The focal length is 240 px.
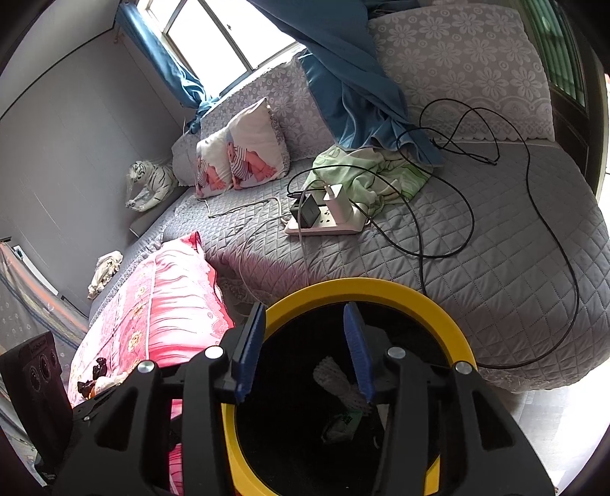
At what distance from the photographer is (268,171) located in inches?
37.97

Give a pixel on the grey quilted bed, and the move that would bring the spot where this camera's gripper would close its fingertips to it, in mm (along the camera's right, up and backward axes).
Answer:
[496, 244], offset (303, 42, -152)

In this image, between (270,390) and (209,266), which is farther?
(209,266)

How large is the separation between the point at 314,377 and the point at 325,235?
0.294 m

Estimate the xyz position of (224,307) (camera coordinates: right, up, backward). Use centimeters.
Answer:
(-19.1, -14.2, -52.7)

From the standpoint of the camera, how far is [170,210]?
1747mm

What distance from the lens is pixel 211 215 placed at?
1.007 m

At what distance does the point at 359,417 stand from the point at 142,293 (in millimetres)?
529

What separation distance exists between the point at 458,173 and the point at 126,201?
245.5cm

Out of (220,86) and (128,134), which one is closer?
(220,86)

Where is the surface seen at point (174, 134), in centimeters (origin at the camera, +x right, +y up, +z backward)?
(-147.6, 127.7, -212.6)

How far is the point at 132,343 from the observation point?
331mm

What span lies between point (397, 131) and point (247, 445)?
0.673 metres

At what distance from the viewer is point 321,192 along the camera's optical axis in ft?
1.851

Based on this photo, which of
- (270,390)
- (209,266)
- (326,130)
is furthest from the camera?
(326,130)

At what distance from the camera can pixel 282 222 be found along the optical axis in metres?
0.640

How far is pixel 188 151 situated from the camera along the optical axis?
171.8 cm

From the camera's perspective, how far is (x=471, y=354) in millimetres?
139
